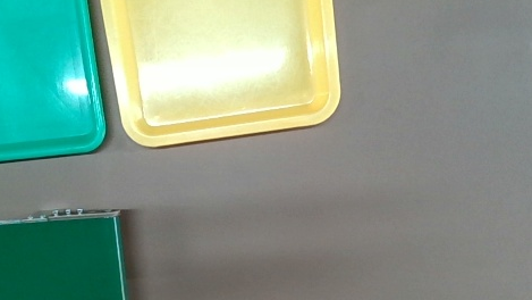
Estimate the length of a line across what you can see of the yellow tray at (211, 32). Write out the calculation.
Physical size ≈ 26.6 cm
Opposite edges: (108, 43), (333, 21)
Size in pixels = √((333 - 108)² + (43 - 21)²) = 226 px
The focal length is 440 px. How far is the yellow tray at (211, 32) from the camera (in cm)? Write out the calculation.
Depth = focal length · physical size / size in pixels = 440 · 26.6 / 226 = 51.8 cm
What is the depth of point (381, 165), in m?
0.56
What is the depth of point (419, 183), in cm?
56.4
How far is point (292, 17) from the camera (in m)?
0.53
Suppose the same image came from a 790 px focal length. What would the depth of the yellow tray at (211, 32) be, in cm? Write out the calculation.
Depth = focal length · physical size / size in pixels = 790 · 26.6 / 226 = 93.0 cm
